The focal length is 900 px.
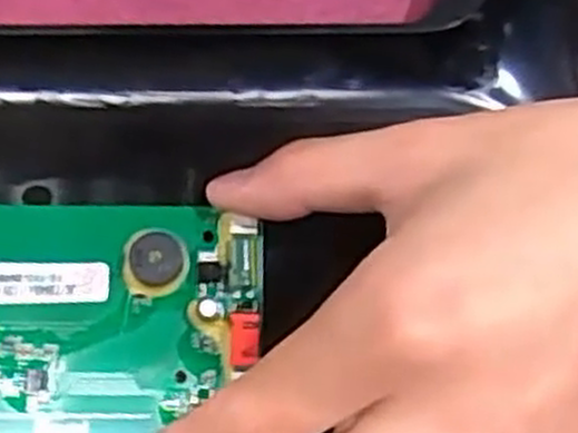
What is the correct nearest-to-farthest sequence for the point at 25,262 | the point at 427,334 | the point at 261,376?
1. the point at 427,334
2. the point at 261,376
3. the point at 25,262

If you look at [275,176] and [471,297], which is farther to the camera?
[275,176]

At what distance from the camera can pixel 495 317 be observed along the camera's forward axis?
0.562ft

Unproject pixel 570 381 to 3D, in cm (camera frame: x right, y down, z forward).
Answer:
(5.3, 3.1, 17.7)

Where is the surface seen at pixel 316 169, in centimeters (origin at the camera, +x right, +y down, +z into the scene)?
(0.7, -1.2, 21.9)

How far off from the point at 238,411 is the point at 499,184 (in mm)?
73

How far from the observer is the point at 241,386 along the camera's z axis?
0.195 meters

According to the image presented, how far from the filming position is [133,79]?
252mm

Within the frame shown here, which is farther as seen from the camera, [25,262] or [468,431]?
[25,262]

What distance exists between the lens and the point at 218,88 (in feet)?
0.840

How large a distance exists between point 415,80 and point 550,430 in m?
0.117

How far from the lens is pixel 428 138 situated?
20.9 centimetres

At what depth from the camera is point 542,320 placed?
0.566 ft

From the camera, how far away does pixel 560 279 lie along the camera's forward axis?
0.173 m

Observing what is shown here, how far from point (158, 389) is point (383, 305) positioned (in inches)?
3.21

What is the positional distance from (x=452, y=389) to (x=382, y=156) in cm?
6.1

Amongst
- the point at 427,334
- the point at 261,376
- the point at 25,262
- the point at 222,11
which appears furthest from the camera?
the point at 222,11

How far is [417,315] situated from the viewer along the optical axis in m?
0.172

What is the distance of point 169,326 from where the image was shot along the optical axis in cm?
23.6

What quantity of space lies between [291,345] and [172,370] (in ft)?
0.180

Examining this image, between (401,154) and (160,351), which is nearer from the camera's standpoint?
(401,154)

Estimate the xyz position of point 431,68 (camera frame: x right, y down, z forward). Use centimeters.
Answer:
(4.2, -4.4, 26.4)
